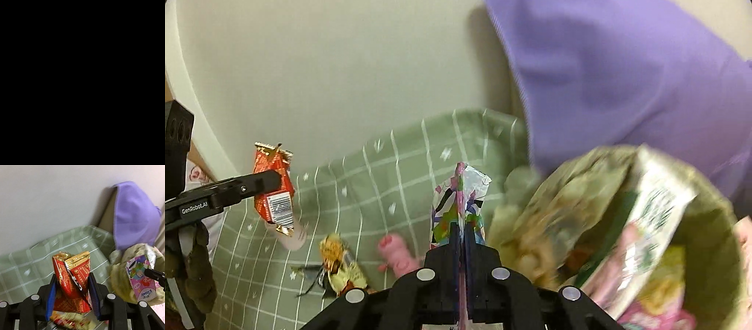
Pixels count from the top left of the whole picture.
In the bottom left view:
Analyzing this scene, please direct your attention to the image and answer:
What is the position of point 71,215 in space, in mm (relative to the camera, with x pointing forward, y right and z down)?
(287, -30, -87)

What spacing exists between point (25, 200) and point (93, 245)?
23.9 centimetres

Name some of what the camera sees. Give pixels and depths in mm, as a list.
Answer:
- green checked cloth (6, 279): 208 mm
- yellow-green trash bag (119, 279): 309 mm

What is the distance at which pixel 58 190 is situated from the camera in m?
0.209

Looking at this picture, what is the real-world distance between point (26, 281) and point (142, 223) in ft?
1.450

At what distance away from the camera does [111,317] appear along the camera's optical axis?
5.8 cm

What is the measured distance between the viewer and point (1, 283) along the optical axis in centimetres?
19.8

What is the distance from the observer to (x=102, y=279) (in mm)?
315

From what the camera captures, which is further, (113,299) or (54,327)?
(54,327)

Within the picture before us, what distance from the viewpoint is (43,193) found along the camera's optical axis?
190mm

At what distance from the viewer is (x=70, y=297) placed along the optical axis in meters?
0.099

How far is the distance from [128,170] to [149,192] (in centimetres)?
39.9

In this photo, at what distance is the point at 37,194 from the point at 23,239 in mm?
112

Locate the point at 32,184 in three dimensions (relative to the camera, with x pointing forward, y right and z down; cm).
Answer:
(16.1, -9.0, -11.8)

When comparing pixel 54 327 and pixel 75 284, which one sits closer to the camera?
pixel 75 284

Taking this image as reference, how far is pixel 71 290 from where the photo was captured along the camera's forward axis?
101 millimetres

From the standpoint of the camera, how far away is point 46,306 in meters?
0.064
